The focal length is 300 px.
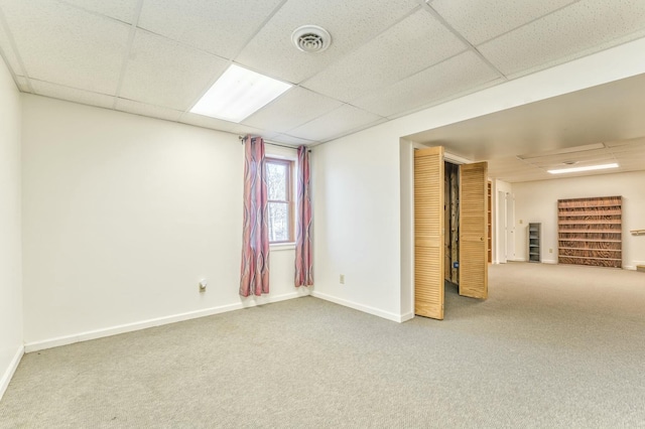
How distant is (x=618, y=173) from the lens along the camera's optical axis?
743 cm

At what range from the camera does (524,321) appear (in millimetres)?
3463

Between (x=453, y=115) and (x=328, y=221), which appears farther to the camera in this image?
(x=328, y=221)

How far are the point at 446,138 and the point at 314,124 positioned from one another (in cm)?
157

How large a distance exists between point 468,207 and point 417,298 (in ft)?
6.35

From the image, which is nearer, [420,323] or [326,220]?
[420,323]

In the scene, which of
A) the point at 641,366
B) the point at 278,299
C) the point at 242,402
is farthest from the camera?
the point at 278,299

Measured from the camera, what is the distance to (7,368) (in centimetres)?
220

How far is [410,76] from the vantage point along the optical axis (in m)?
2.47

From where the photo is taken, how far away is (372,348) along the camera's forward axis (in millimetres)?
2754

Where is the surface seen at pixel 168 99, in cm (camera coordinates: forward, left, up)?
(289, 147, 110)

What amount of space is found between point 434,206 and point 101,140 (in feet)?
12.1

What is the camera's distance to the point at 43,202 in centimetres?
282

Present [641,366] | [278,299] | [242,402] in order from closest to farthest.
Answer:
[242,402] < [641,366] < [278,299]

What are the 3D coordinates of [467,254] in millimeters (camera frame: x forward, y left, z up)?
(4770, -2285, -629)

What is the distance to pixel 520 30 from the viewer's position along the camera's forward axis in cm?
188

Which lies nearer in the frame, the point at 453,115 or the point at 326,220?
the point at 453,115

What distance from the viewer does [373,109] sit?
3.18 m

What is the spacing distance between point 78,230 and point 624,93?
4.84 metres

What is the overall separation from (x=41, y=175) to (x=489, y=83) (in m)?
4.12

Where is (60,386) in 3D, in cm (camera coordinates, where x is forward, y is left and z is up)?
(216, 187, -123)

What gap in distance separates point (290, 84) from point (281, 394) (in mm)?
2414

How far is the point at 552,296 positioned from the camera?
4609mm
